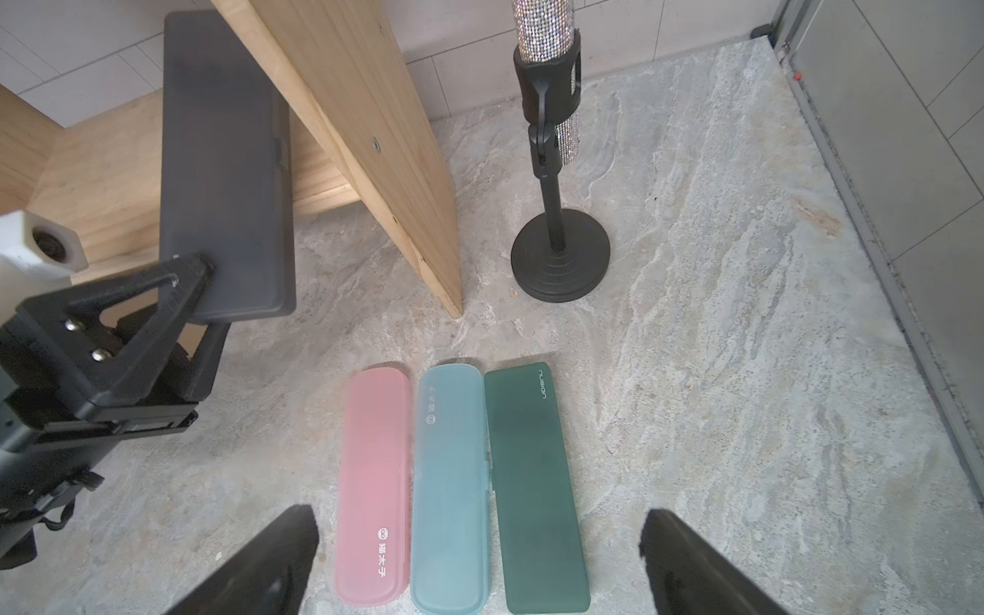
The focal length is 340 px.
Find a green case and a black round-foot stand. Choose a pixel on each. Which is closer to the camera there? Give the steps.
Green case: at (545, 573), depth ≈ 29.7 cm
Black round-foot stand: at (558, 276), depth ≈ 38.5 cm
Comparison: 29.7 < 38.5
Closer: green case
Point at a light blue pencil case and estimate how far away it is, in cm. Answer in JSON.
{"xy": [449, 530], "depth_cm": 33.2}
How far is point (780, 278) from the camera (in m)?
0.341
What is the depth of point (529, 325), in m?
0.395
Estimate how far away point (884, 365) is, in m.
0.296
